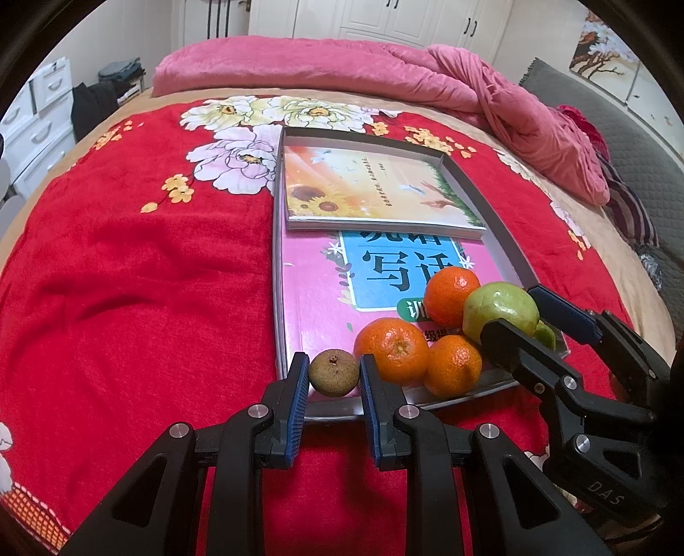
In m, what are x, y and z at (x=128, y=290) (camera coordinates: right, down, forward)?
(-0.157, -0.002, 0.153)

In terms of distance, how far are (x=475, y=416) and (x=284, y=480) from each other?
0.129 m

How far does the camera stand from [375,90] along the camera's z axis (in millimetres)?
516

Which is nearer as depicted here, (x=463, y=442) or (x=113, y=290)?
(x=463, y=442)

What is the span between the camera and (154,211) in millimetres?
181

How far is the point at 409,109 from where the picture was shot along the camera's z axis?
0.515 m

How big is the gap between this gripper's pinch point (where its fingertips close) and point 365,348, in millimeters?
16

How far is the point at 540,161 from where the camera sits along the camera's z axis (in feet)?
1.584

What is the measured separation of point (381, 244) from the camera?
0.214 meters

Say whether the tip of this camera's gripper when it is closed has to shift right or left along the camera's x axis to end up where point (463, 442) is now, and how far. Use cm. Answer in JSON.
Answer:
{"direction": "right", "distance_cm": 4.0}

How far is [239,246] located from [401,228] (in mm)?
137

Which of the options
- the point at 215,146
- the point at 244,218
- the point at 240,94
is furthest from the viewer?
the point at 240,94

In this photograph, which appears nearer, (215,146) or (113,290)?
(113,290)

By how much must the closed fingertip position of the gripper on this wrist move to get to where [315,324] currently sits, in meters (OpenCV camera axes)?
(-0.013, -0.015, 0.034)

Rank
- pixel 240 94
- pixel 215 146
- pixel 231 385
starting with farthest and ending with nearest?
pixel 240 94, pixel 215 146, pixel 231 385

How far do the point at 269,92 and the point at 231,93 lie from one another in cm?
8.4

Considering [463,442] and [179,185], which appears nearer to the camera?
[463,442]

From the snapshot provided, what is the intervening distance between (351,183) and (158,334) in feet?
0.706

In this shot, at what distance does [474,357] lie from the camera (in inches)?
5.07

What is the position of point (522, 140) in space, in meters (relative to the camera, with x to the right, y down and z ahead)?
(0.484, -0.398, 0.474)

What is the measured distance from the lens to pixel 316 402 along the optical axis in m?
0.133

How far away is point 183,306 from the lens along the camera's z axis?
16.0 cm

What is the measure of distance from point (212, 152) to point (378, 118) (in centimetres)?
28.1

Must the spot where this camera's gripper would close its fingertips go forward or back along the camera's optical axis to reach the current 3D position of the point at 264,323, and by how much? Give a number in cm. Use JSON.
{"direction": "forward", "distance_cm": 3.0}

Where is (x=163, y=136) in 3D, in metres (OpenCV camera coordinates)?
(-0.240, -0.215, 0.257)

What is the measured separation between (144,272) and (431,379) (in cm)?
21.1

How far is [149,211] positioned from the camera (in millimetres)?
181
